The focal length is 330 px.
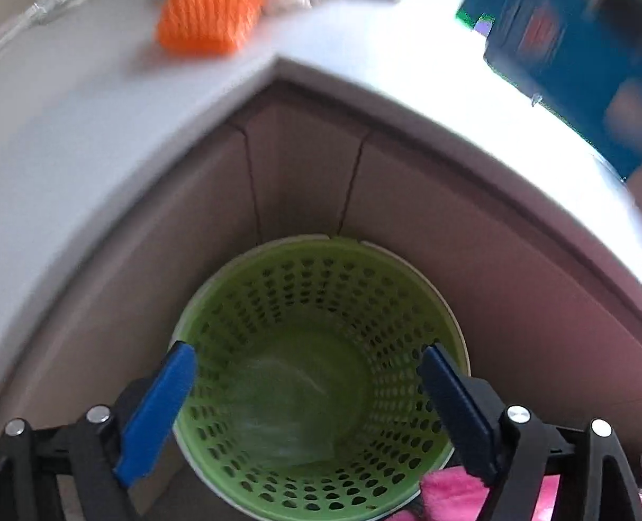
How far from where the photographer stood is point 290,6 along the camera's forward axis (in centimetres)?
25.2

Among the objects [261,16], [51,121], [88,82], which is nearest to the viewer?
[51,121]

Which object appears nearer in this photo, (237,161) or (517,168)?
(517,168)

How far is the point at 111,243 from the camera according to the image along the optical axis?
15.5 cm

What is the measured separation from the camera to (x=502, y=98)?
224 mm

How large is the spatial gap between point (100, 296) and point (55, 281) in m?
0.029

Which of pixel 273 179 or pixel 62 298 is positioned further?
pixel 273 179

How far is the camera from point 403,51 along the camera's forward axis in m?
0.234

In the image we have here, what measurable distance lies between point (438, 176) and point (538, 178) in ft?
0.269

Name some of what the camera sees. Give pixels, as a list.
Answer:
- green perforated basket [314, 292]
- clear plastic bag [282, 419]

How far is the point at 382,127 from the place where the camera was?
0.797 ft

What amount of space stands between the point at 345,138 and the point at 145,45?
20.9cm

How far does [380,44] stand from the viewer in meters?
0.236

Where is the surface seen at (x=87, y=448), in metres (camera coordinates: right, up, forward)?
(-0.054, -0.044, 0.051)

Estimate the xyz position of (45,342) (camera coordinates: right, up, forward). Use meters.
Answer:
(-0.143, -0.042, 0.121)

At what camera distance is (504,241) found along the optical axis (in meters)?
0.246

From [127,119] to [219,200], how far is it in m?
0.091

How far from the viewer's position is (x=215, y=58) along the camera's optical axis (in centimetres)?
20.8
